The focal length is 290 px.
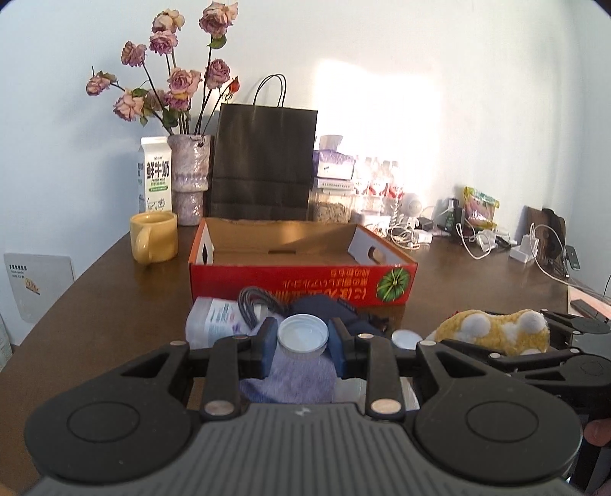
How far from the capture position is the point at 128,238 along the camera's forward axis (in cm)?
57.2

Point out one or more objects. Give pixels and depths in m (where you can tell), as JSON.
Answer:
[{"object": "open red cardboard box", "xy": [301, 282], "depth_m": 0.372}, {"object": "yellow mug", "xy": [152, 237], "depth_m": 0.450}, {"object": "clear plastic pack", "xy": [214, 320]}, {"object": "lilac cloth", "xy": [294, 377], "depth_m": 0.215}, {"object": "coiled black cable", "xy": [256, 305]}, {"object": "white round lid", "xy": [303, 335], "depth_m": 0.126}]

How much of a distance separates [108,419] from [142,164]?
0.666 meters

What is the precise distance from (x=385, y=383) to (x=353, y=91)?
2.855 ft

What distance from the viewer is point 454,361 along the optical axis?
0.265ft

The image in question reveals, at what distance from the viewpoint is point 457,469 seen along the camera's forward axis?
0.036 meters

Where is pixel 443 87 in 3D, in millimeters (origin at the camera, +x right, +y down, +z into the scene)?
(487, -587, 783)

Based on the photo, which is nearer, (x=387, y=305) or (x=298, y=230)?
(x=387, y=305)

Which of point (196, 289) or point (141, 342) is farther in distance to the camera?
point (196, 289)

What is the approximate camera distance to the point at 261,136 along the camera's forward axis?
0.668m

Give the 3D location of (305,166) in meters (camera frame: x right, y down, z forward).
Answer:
(0.004, -0.227, 0.700)

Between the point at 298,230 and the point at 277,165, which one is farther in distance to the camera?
the point at 277,165

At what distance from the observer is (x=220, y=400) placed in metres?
0.062

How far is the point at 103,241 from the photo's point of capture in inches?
30.35

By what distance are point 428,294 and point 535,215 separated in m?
1.058

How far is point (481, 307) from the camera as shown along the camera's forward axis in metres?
0.443

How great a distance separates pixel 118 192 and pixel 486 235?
3.898ft

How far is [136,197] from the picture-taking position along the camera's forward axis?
74.7cm
